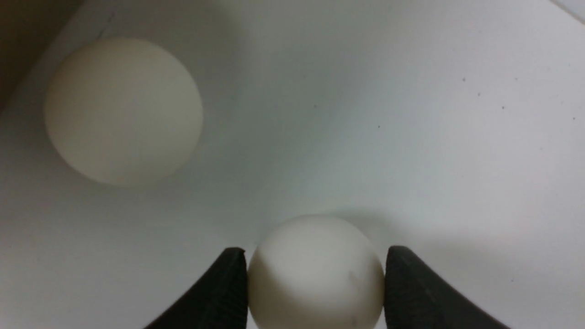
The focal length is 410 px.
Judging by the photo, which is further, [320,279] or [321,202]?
[321,202]

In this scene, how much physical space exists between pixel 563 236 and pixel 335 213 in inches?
3.30

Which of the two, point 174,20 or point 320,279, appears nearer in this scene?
point 320,279

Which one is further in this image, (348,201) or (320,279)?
(348,201)

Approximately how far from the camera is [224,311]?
9.1cm

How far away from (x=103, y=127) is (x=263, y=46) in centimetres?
6.0

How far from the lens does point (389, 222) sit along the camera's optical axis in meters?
0.14

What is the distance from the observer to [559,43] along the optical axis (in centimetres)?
15.3

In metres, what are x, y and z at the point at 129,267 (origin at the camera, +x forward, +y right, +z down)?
(0.127, -0.052, 0.029)

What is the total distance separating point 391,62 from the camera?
0.469 ft

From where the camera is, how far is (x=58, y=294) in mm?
124

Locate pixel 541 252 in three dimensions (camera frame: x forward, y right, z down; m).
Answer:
(0.148, 0.085, 0.029)

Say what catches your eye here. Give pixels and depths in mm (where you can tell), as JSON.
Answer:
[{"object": "bin", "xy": [13, 27]}, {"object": "white ball", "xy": [315, 279], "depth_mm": 107}]

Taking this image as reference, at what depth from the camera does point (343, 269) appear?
0.358 ft

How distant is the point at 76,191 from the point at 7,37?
0.153ft

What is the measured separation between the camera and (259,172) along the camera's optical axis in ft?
0.44

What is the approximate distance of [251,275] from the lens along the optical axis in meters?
0.11
